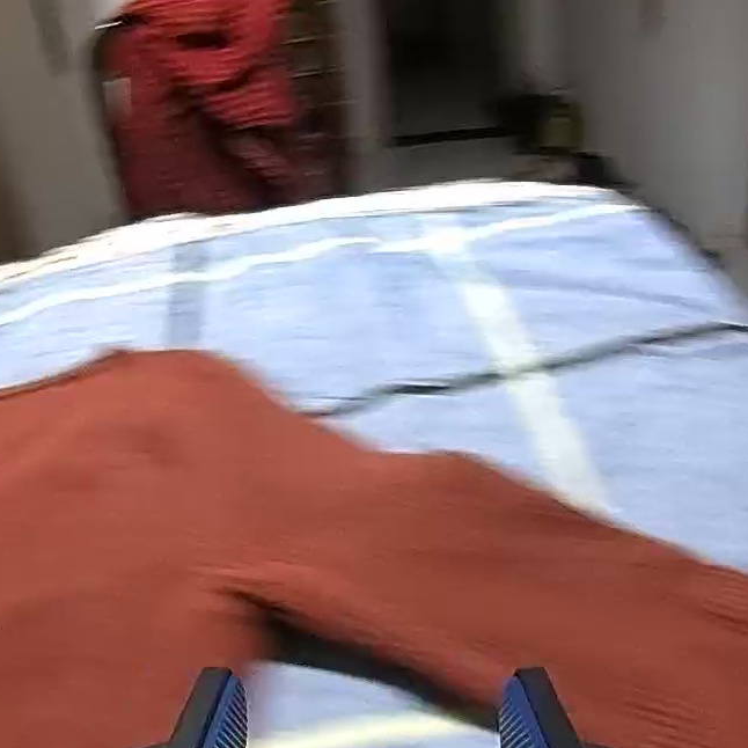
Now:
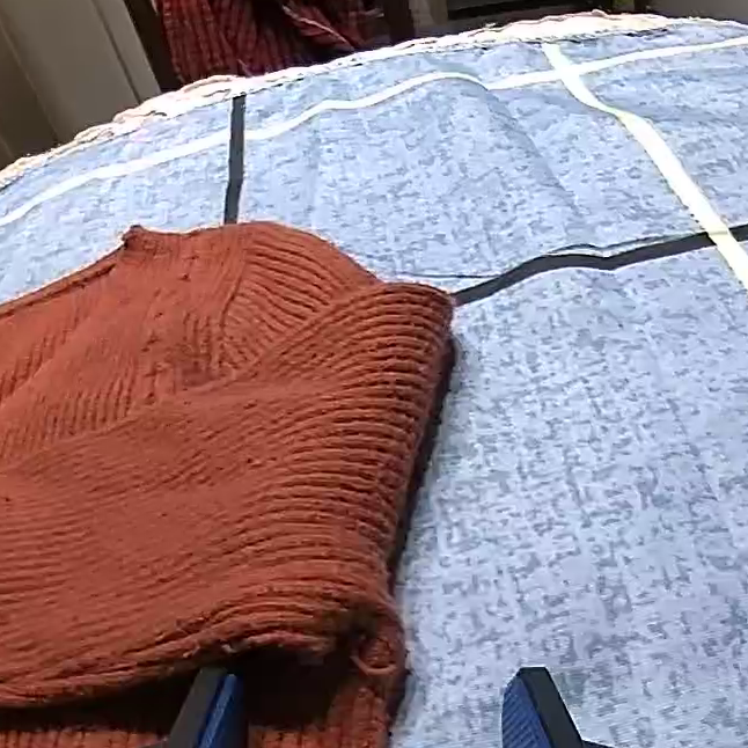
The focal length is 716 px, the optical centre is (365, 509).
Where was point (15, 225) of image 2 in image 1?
[12, 325]
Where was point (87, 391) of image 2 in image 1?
[79, 459]
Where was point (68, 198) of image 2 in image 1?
[57, 310]
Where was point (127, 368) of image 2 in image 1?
[109, 445]
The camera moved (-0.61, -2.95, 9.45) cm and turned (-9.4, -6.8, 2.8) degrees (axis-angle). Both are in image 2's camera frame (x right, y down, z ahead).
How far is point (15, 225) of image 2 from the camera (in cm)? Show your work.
In image 1: (12, 325)
Lens distortion: too large to triangulate
Depth ≈ 30.4 cm
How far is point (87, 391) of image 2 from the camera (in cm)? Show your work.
In image 1: (79, 459)
Lens distortion: too large to triangulate
Depth ≈ 20.7 cm
